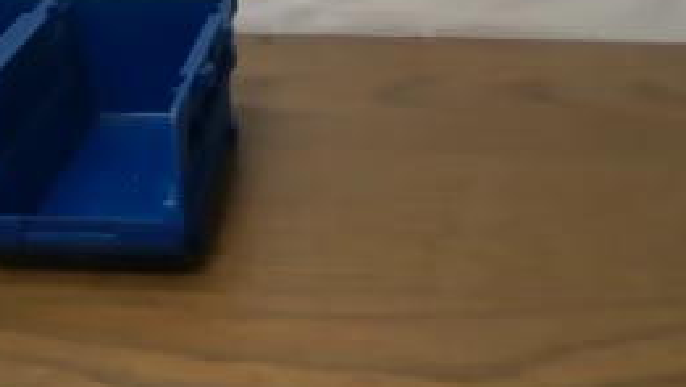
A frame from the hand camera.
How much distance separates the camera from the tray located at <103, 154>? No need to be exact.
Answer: around 47 cm
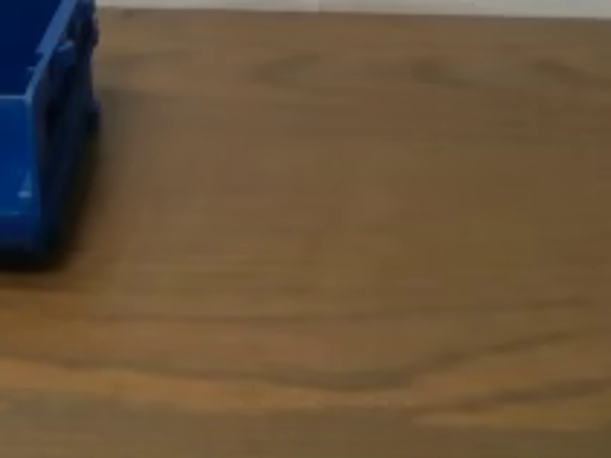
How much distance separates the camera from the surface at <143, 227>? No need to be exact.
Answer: around 41 cm
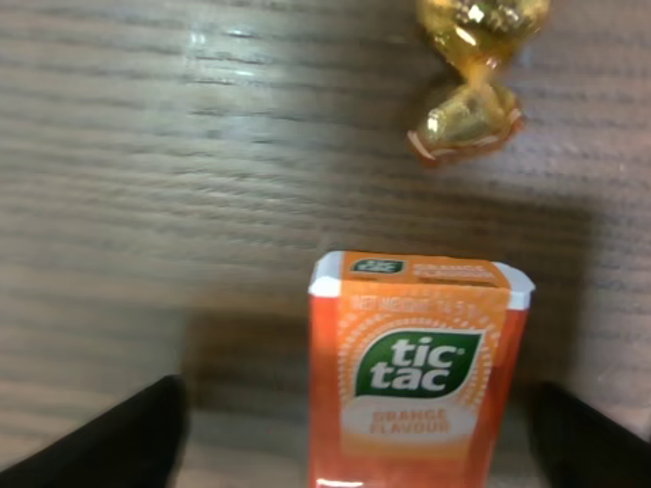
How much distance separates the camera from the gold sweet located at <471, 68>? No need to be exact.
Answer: around 7 cm
